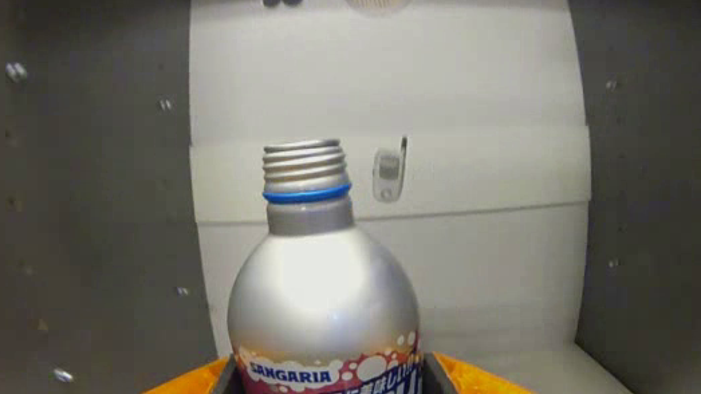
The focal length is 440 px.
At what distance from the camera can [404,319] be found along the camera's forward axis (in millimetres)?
114

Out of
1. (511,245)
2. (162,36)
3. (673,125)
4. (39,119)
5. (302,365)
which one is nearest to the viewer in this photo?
(302,365)

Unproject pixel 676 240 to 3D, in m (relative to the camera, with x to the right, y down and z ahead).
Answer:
(0.204, 0.035, 0.211)

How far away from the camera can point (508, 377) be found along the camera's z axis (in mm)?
306

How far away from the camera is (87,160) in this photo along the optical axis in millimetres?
198

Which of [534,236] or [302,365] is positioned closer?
[302,365]

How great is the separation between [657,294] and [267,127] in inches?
12.43

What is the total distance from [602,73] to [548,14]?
0.084 meters

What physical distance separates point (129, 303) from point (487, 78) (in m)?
0.319

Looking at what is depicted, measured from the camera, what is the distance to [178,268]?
0.984 ft

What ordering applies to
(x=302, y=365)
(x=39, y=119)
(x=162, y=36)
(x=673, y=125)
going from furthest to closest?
(x=162, y=36), (x=673, y=125), (x=39, y=119), (x=302, y=365)

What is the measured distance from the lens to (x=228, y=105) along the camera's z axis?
0.318 m

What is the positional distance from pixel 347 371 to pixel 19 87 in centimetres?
18.1

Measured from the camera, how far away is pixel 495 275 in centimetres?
33.3

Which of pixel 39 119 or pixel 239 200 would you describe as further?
pixel 239 200

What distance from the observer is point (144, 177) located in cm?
25.9

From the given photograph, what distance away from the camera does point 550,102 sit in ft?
1.060

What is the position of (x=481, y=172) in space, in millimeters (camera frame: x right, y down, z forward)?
(103, -21, 325)

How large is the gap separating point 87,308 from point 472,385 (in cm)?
18.8

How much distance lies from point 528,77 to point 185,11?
0.295 meters

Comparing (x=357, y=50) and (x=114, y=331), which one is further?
(x=357, y=50)

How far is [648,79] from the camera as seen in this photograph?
226 millimetres

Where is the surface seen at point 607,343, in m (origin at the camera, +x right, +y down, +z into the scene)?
(0.208, 0.140, 0.285)
